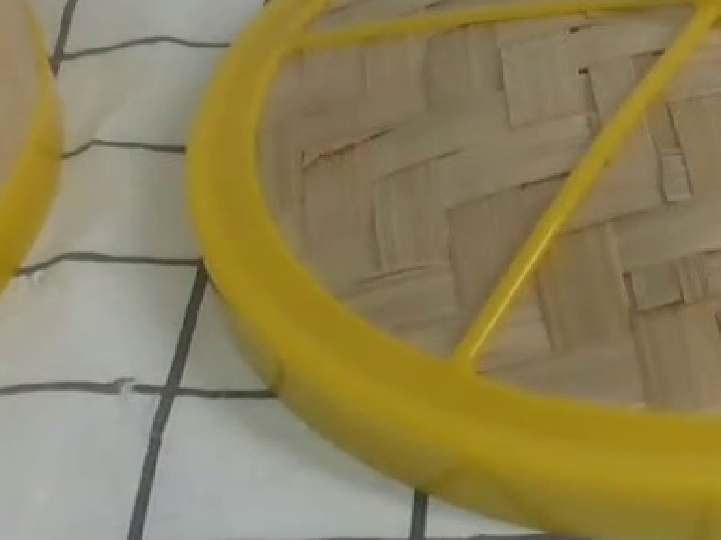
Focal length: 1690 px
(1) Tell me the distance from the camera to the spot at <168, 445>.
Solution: Around 0.319 metres
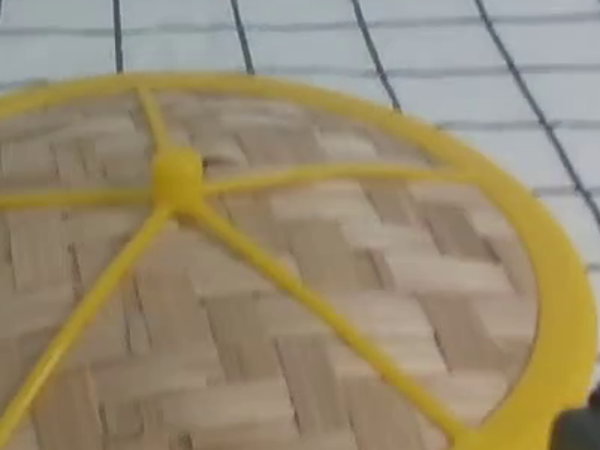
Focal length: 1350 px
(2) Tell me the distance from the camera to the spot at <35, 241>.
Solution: Around 0.362 metres
